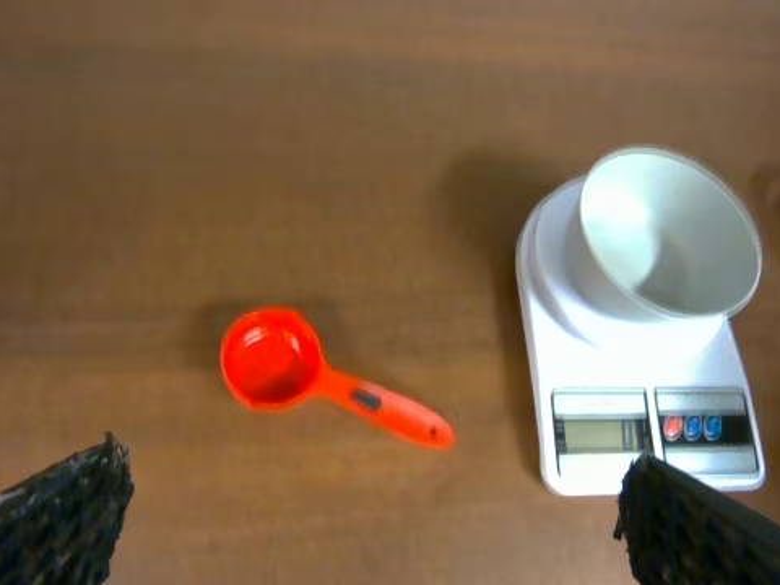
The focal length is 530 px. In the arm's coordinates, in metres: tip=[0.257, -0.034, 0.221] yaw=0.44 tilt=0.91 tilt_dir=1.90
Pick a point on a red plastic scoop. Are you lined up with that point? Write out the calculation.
Red plastic scoop: pixel (277, 371)
Spot straight below the gripper: (325, 524)
Offset right in the picture ≈ -0.035 m
Offset up in the picture ≈ 0.086 m
Picture right, in the arm's axes = (cos(yaw), sin(yaw)) = (cos(0.44), sin(0.44)) = (0.905, 0.426)
Picture up, in the arm's axes = (-sin(yaw), cos(yaw)) = (-0.426, 0.905)
Move = offset right × picture right + offset up × picture up = -0.035 × (0.905, 0.426) + 0.086 × (-0.426, 0.905) = (-0.068, 0.063) m
Target = tip + move = (0.257, -0.034) + (-0.068, 0.063) = (0.189, 0.029) m
Length of the move = √((-0.068)² + 0.063²) = 0.093 m
Lined up (within 0.02 m)? 0.093 ≥ 0.02, so no
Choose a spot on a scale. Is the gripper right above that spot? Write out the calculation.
Scale: pixel (637, 382)
Spot straight below the gripper: (325, 524)
Offset right in the picture ≈ 0.200 m
Offset up in the picture ≈ 0.087 m
Picture right, in the arm's axes = (cos(yaw), sin(yaw)) = (cos(0.44), sin(0.44)) = (0.905, 0.426)
Picture up, in the arm's axes = (-sin(yaw), cos(yaw)) = (-0.426, 0.905)
Move = offset right × picture right + offset up × picture up = 0.200 × (0.905, 0.426) + 0.087 × (-0.426, 0.905) = (0.144, 0.164) m
Target = tip + move = (0.257, -0.034) + (0.144, 0.164) = (0.401, 0.130) m
Length of the move = √(0.144² + 0.164²) = 0.218 m
Lined up (within 0.02 m)? 0.218 ≥ 0.02, so no
